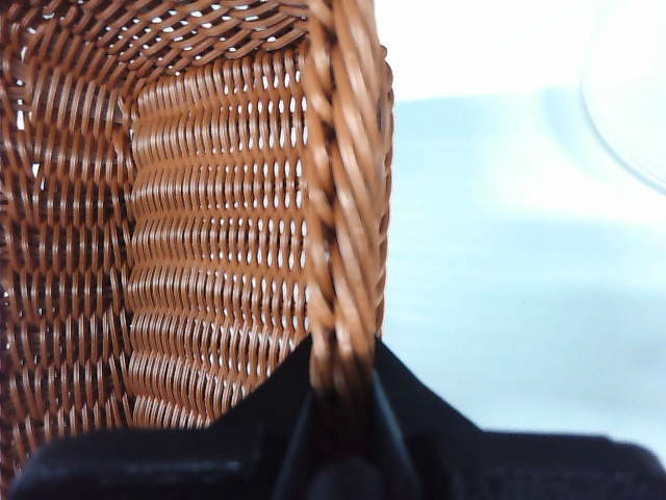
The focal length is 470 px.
[request] Quick one: depth of point (97, 252) in cm?
[reply] 26.1 centimeters
[request] Assess if point (436, 394) is at a larger distance from the camera than the brown wicker basket at (207, 240).
[reply] No
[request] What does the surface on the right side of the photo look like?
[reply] A pale, bluish-white, brightly lit surface
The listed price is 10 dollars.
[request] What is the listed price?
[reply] The listed price is 10 dollars.
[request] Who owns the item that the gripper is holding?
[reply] The photo can't tell me who owns it.
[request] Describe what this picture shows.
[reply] A black gripper is closed around the braided rim of an empty-looking brown wicker basket, with a bright, pale surface to the right.
